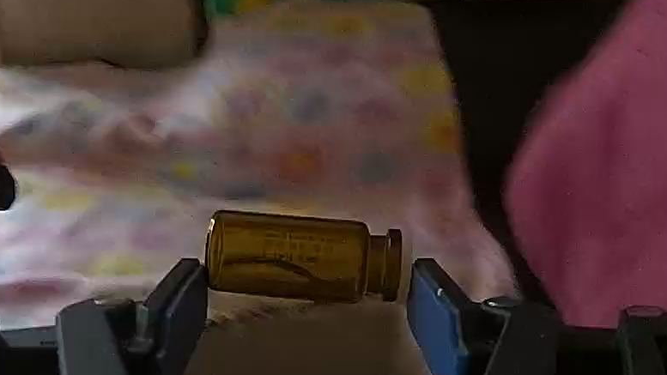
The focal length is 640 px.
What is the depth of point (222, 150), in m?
0.69
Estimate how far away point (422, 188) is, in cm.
66.3
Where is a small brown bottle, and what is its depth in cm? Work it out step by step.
Location: (272, 256)
Edge pixels: (300, 297), (307, 217)
Size in the image = √((307 − 300)² + (297 − 217)²) = 80 px
Actual size ≈ 1.7 cm
Depth = focal length × actual size ÷ size in the image = 640 × 1.7 ÷ 80 = 13.6 cm
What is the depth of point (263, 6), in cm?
92.6
